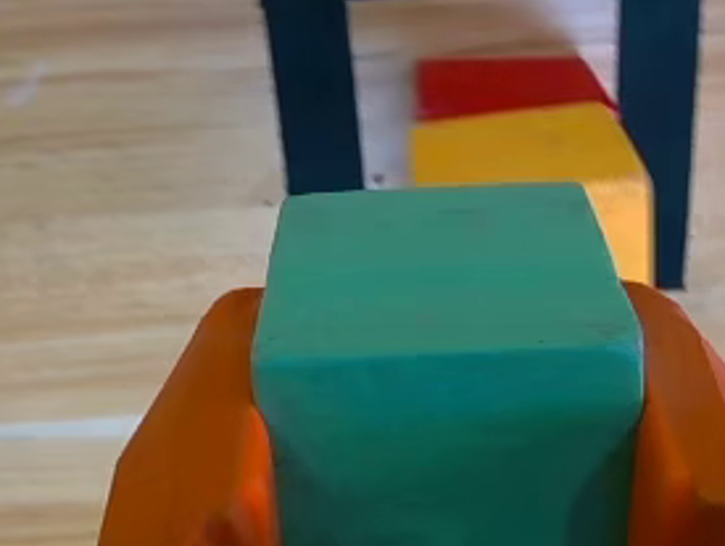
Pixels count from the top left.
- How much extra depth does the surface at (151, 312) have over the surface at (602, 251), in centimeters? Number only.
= 15.8
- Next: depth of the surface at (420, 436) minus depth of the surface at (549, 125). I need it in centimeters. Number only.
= -9.3
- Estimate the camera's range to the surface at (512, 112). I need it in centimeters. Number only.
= 20.9
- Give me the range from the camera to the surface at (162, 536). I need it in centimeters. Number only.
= 9.3
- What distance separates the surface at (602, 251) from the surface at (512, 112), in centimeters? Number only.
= 9.5
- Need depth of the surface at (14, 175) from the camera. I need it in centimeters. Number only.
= 25.9
